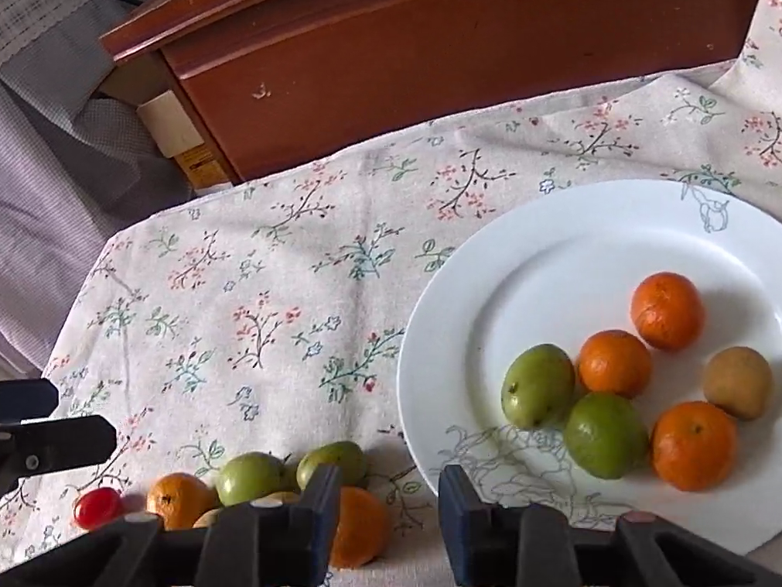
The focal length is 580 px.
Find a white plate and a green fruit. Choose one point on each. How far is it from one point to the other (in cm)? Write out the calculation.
White plate: pixel (553, 271), depth ≈ 27.4 cm
Green fruit: pixel (536, 396), depth ≈ 21.5 cm
Difference across the image ≈ 6.1 cm
Depth difference = 27.4 - 21.5 = 5.9 cm
Straight-line distance = √(difference across the image² + depth difference²) = √(6.1² + 5.9²) = 8.5 cm
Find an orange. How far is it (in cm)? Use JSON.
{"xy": [694, 435], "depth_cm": 17.6}
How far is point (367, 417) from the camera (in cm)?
27.0
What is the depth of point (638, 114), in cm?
32.6
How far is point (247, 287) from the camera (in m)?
0.366
